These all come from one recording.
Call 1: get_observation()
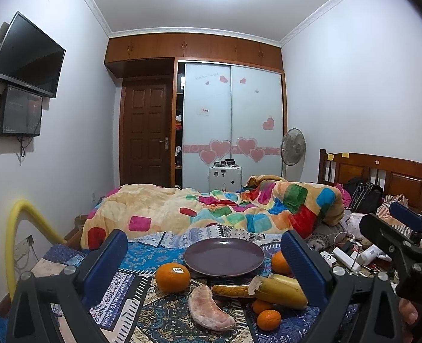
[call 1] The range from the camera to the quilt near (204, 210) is 821 millimetres.
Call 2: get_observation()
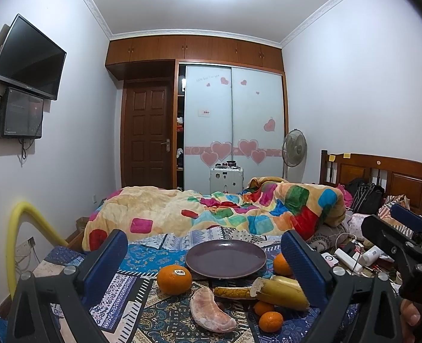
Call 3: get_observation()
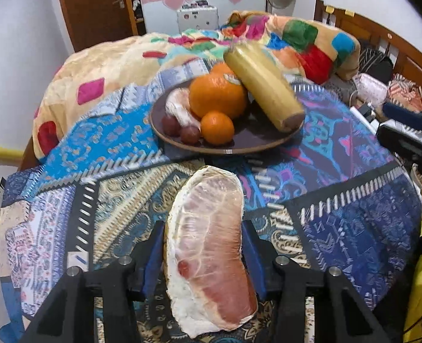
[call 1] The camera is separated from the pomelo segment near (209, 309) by 222 millimetres.
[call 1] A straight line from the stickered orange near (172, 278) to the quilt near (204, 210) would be 542 millimetres long.
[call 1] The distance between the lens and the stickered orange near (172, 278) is 280 millimetres.
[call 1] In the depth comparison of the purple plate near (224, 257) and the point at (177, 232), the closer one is the purple plate near (224, 257).
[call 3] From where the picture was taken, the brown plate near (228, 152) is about 157 millimetres away.
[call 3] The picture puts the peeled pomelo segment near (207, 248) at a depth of 98 millimetres.
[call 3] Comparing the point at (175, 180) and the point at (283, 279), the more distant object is the point at (175, 180).
